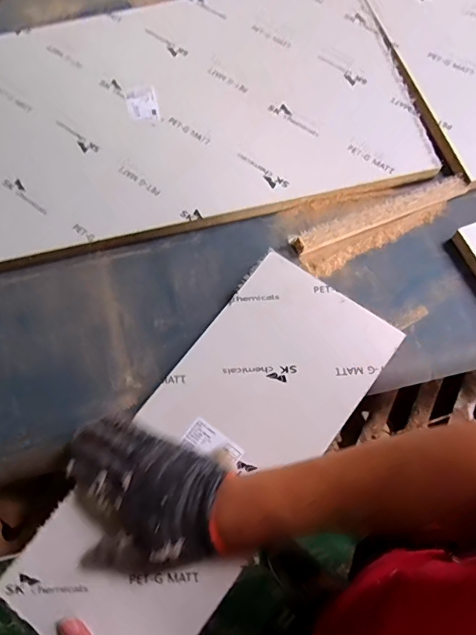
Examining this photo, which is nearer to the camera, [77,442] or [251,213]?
[77,442]

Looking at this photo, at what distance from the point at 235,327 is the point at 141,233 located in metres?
0.18

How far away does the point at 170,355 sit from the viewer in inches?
19.59

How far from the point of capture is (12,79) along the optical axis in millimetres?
661

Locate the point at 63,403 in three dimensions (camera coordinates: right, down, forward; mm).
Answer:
(-195, 97, 475)

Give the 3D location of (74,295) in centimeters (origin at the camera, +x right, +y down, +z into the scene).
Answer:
(-19.7, -2.4, 53.2)

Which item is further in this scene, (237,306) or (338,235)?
(338,235)

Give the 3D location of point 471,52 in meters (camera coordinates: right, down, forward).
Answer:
(0.325, -0.364, 0.687)

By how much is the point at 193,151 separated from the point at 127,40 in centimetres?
23.1

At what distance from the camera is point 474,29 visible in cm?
71.3

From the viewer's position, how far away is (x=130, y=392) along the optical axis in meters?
0.48

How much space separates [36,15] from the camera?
75.4cm

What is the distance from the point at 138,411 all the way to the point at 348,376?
0.739 feet

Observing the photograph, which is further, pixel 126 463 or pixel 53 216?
pixel 53 216

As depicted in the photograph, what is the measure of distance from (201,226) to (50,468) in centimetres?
33.9

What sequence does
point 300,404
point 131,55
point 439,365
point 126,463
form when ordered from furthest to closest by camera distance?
point 131,55 > point 439,365 > point 300,404 > point 126,463

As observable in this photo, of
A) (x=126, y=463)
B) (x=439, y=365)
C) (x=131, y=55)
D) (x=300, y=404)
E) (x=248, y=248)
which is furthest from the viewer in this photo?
(x=131, y=55)

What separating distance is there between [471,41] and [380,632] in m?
0.77

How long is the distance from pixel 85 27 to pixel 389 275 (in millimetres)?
573

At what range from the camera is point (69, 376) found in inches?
19.20

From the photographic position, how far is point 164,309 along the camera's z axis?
1.727 ft

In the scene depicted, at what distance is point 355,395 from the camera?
46.9cm

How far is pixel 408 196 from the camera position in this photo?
1.925 feet
